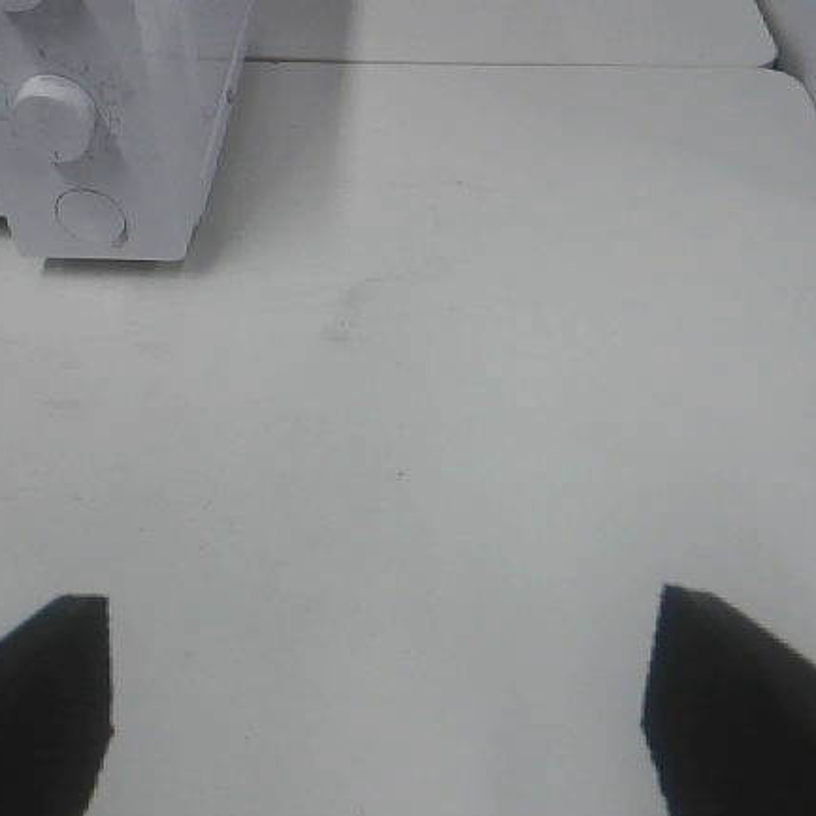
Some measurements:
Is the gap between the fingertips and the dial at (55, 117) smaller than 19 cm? nope
